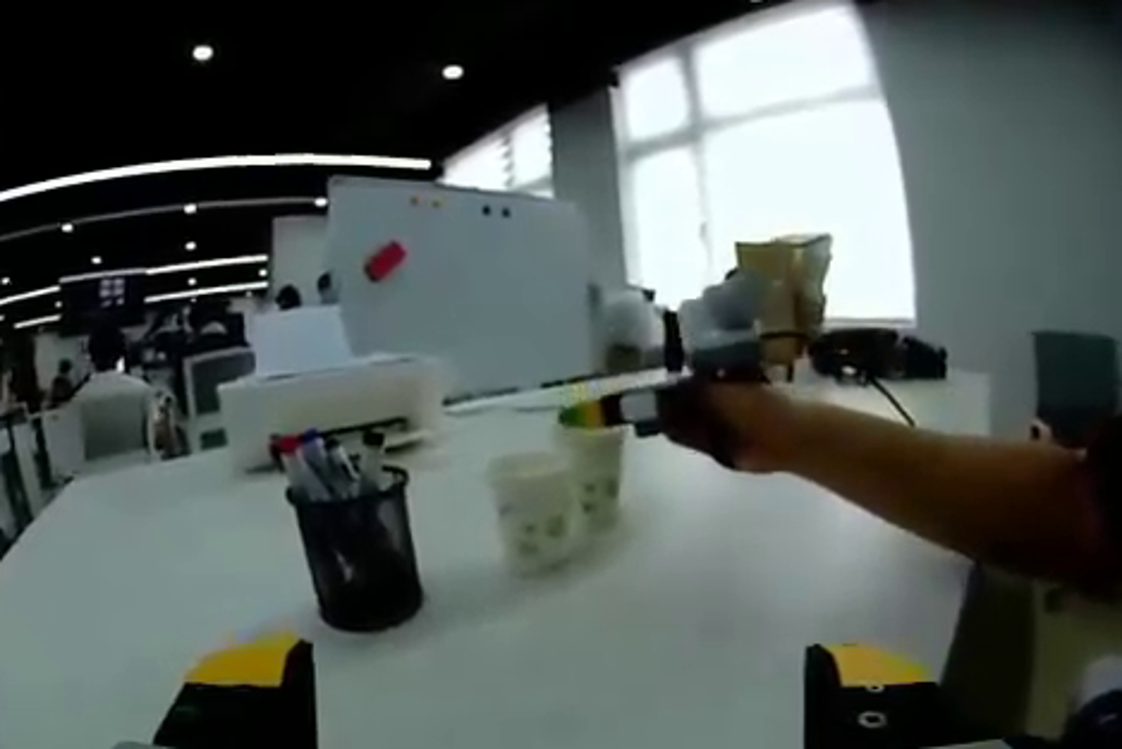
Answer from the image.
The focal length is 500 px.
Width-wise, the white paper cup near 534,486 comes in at 0.058 m.
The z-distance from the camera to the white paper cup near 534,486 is 0.372 m.
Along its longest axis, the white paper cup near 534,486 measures 0.098 m.
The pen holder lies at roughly 0.302 m from the camera.
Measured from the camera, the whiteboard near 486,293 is 1.410 m away.
